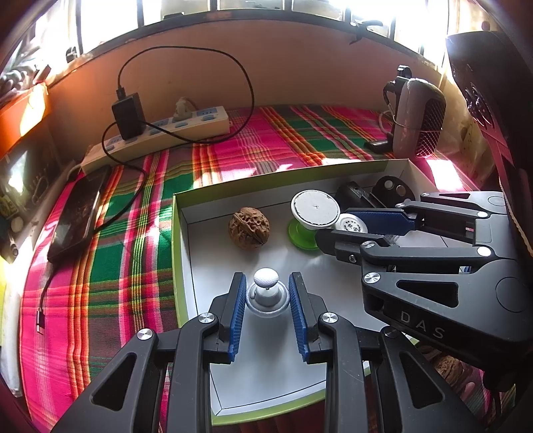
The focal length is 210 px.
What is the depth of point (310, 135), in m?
0.282
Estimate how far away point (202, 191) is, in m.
0.143
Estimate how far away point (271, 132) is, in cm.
28.5
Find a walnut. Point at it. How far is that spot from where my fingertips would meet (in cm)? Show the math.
Where the fingertips would meet: pixel (266, 279), depth ≈ 13.1 cm
Walnut: pixel (249, 227), depth ≈ 13.4 cm
Forward = object depth - fingertip depth = 13.4 - 13.1 = 0.3 cm
Right of the fingertips ≈ -1.1 cm
Down from the fingertips ≈ -3.4 cm
Total distance = √(forward² + right² + down²) = √(0.3² + (-1.1)² + (-3.4)²) = 3.6 cm
